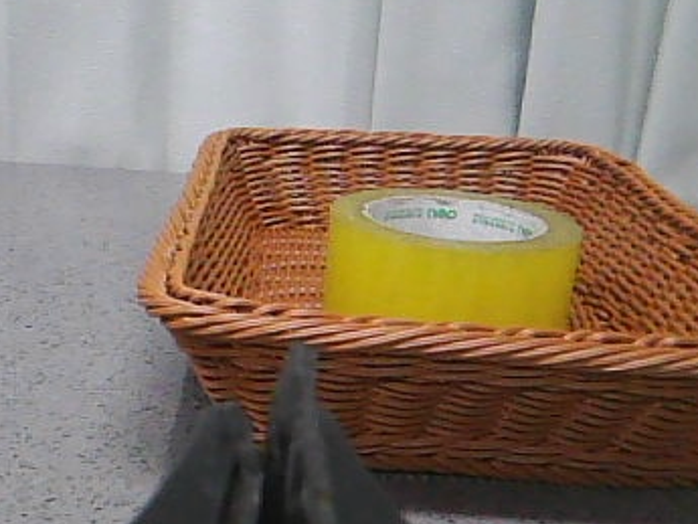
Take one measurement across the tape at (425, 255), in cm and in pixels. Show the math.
Real size ≈ 10.3 cm
Edge pixels: (329, 247), (575, 266)
Size in the image = √((575 − 329)² + (266 − 247)²) = 247 px
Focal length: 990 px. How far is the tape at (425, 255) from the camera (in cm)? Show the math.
Distance from the camera = focal length × real size ÷ size in the image = 990 × 10.3 ÷ 247 = 41.3 cm
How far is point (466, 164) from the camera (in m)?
0.614
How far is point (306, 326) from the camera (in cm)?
29.9
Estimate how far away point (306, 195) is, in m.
0.615
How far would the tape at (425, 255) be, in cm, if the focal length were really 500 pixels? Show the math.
Distance from the camera = focal length × real size ÷ size in the image = 500 × 10.3 ÷ 247 = 20.9 cm
